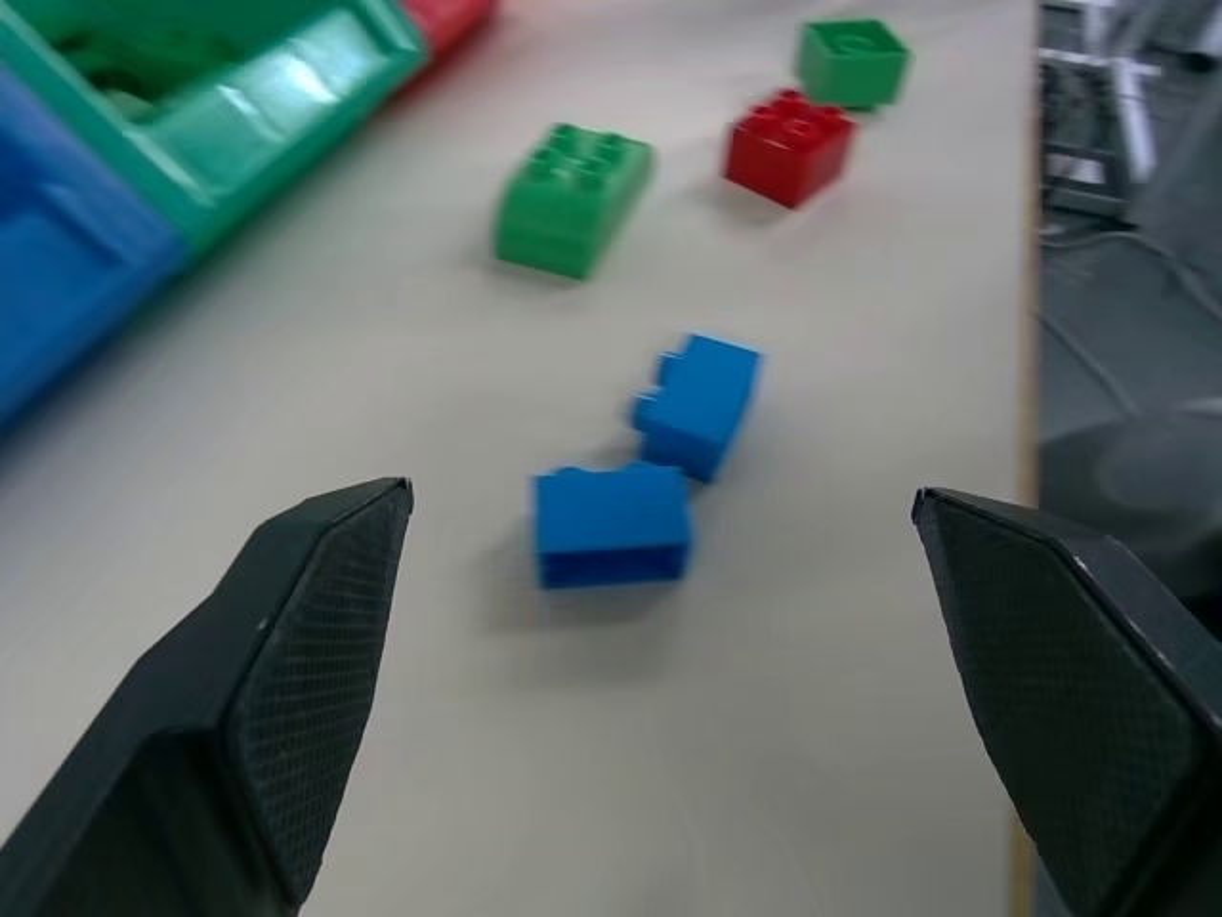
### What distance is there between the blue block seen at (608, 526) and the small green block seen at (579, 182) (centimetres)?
Somewhere around 12.2 cm.

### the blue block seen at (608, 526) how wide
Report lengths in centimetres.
Something like 3.1 cm.

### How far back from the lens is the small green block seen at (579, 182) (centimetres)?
Maybe 22.6 cm.

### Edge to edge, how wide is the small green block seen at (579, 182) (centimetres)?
Roughly 3.4 cm.

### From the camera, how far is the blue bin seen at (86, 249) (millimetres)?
About 174 mm from the camera.

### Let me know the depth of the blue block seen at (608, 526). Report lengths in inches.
That's 6.0 in.

